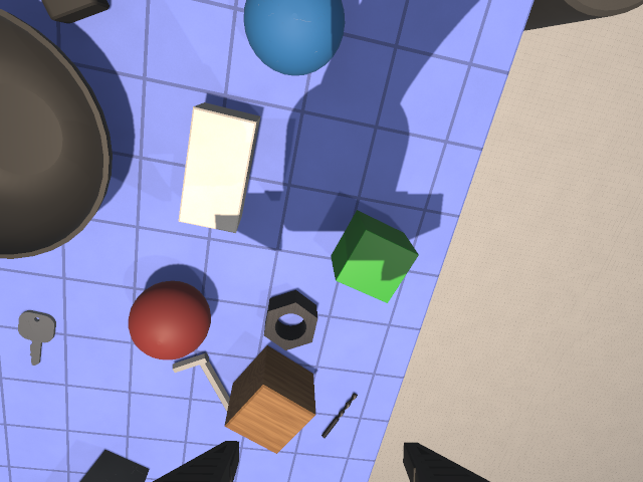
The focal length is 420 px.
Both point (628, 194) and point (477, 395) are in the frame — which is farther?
point (477, 395)

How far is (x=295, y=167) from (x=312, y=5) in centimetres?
10.9

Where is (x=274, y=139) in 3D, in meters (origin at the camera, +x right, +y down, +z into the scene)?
(-0.032, -0.070, 0.288)

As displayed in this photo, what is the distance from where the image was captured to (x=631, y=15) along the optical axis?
1057mm

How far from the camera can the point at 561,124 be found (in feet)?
3.776

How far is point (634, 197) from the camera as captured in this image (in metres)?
1.248

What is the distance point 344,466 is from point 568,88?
113.9 centimetres

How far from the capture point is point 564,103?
3.709 feet

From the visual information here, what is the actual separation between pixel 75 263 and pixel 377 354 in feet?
0.827

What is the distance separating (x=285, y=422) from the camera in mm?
320

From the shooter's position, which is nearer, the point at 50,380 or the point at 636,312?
the point at 50,380

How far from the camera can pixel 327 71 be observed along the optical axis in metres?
0.274

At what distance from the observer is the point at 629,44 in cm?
108.3

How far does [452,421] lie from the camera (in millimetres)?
1545

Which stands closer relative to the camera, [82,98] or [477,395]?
[82,98]

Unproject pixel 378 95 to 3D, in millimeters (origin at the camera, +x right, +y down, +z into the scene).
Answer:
(38, -98, 282)

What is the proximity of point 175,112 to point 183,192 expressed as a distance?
0.190 ft
